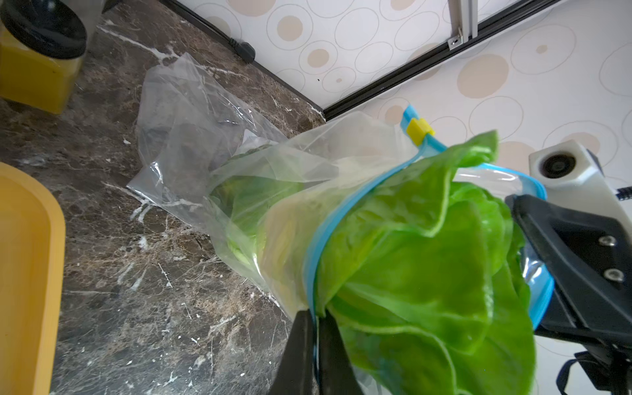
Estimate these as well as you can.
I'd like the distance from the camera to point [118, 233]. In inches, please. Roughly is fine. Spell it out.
ten inches
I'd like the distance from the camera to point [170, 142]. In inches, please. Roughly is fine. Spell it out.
thirteen inches
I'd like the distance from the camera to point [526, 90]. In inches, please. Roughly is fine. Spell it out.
twenty inches
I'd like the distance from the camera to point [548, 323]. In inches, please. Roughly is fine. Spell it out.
six inches
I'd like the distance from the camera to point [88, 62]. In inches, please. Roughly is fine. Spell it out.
eleven inches
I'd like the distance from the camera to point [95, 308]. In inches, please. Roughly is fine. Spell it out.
nine inches
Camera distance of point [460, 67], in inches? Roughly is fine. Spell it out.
twenty-four inches
